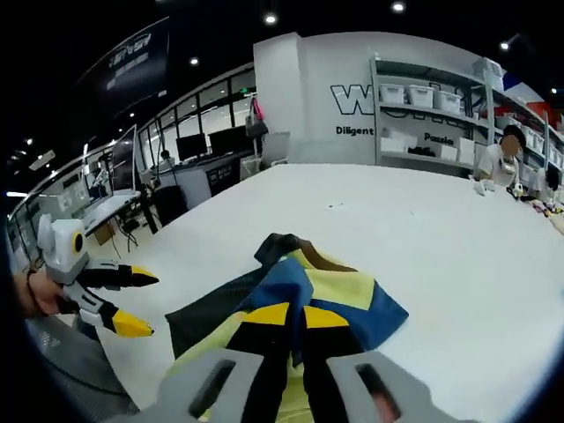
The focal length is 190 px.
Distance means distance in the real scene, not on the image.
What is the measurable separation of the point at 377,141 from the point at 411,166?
2.232 feet

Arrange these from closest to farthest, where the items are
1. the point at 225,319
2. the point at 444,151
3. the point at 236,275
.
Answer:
the point at 225,319 < the point at 236,275 < the point at 444,151

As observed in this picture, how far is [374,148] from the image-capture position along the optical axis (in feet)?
7.543

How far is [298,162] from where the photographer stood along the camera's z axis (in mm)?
1218

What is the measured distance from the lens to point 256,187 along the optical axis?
2.462ft

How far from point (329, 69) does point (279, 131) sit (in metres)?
1.221

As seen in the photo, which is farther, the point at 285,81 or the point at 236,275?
the point at 285,81

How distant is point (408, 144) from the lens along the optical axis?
1.771 metres

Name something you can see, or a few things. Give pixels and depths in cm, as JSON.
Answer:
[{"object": "garment", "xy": [339, 291], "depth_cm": 22.6}, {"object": "shirt", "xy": [202, 317], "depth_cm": 21.5}]

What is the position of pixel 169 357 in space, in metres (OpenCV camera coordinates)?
(-0.161, 0.177, 0.152)

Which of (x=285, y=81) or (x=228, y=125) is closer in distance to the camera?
(x=285, y=81)

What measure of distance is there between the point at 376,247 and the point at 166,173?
2797 millimetres

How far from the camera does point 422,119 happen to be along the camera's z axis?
71.30 inches

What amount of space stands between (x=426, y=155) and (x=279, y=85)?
209.8 cm

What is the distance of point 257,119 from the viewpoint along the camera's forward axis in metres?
2.348

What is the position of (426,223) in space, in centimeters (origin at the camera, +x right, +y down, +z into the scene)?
(32.7, 0.6, 37.6)

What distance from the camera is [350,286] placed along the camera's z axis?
8.93 inches

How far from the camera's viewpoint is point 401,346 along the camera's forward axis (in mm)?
152
